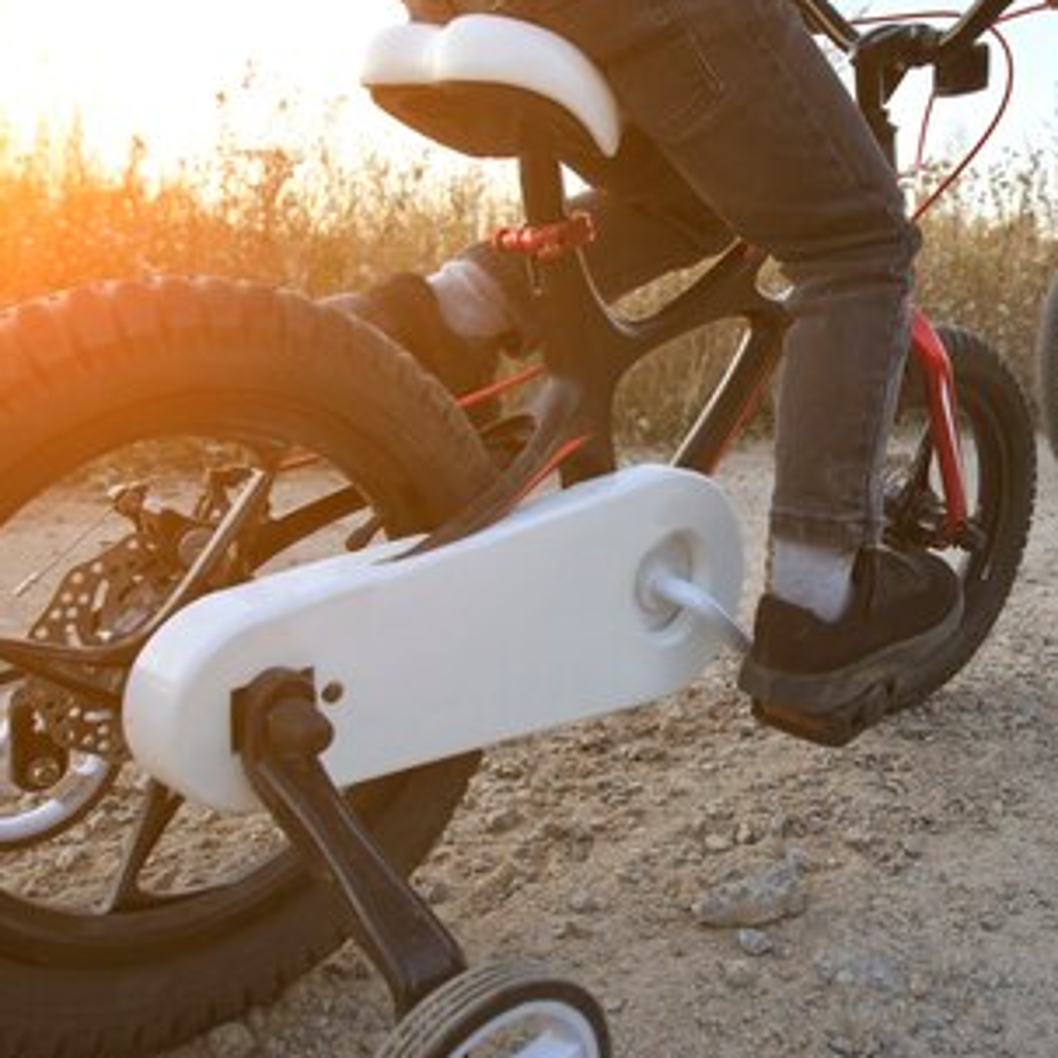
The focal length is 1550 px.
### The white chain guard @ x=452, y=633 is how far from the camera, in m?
0.770 m

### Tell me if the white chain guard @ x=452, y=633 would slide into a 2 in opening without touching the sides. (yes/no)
No

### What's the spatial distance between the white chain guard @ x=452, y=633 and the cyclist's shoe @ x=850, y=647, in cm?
27.4 cm

